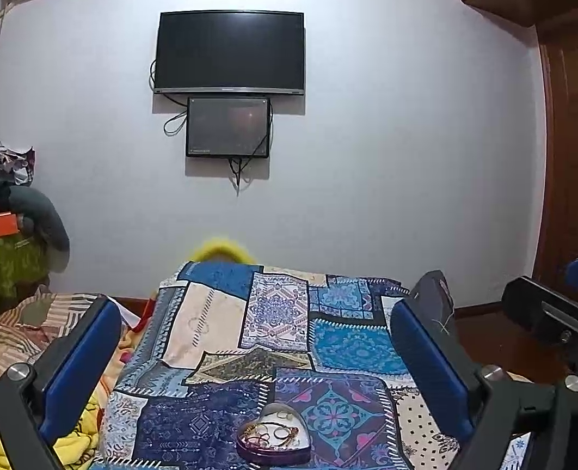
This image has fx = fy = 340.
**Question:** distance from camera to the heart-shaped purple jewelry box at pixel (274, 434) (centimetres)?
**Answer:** Roughly 40.2 centimetres

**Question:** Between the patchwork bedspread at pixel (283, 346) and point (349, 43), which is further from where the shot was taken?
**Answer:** Point (349, 43)

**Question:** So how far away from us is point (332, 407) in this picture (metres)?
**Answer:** Roughly 0.480 metres

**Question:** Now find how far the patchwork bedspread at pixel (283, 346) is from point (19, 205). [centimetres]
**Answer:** Roughly 139.0 centimetres

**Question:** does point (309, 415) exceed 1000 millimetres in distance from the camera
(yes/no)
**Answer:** No

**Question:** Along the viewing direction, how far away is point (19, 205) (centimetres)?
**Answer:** Roughly 120.8 centimetres

